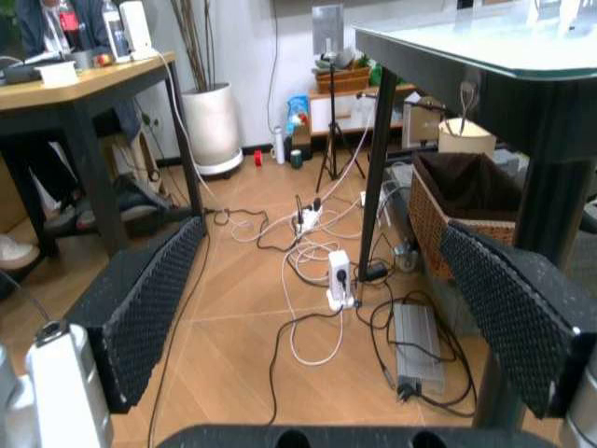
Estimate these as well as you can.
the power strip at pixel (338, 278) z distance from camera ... 1.14m.
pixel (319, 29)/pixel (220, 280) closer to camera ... Pixel (220, 280).
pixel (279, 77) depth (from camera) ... 2.40m.
